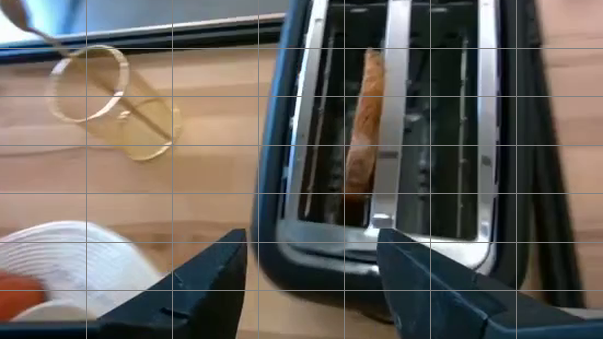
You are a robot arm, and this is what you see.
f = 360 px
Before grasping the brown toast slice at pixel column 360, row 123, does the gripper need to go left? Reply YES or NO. NO
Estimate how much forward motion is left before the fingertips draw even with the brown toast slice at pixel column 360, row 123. 3.4 inches
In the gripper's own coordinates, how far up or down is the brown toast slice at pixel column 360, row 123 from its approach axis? 0.9 inches up
